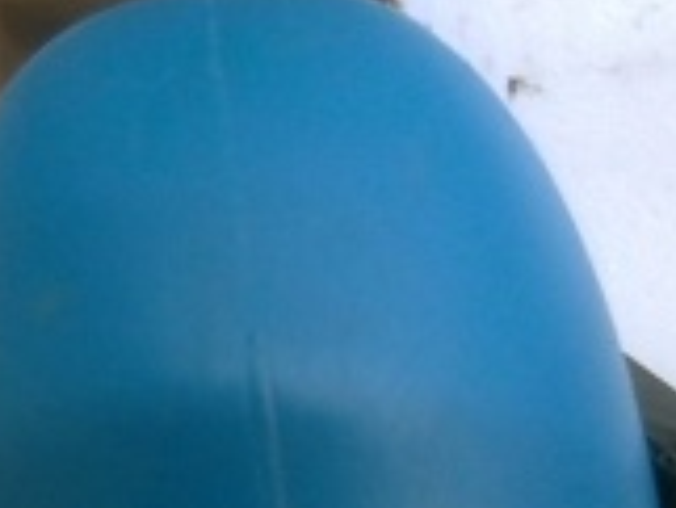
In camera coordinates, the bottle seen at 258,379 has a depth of 6.8 cm.
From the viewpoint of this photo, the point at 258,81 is 8.5 cm away.
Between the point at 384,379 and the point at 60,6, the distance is 17.4 cm.
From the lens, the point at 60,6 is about 21.4 cm away.
